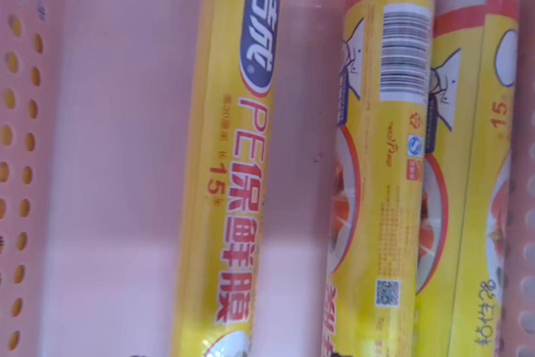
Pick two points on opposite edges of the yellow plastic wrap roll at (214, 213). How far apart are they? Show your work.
True span ≈ 3.6 cm
Endpoints: (183, 211), (261, 218)
Apparent span = √((261 − 183)² + (218 − 211)²) = 78 px
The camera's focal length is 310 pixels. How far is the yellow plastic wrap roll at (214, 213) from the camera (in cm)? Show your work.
Distance from the camera = focal length × true span / apparent span = 310 × 3.6 / 78 = 14.3 cm
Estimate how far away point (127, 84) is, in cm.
16.9
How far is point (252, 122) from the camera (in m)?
0.139
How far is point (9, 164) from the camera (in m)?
0.138
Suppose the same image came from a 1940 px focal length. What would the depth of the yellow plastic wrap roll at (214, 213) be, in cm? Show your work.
Distance from the camera = focal length × true span / apparent span = 1940 × 3.6 / 78 = 89.5 cm
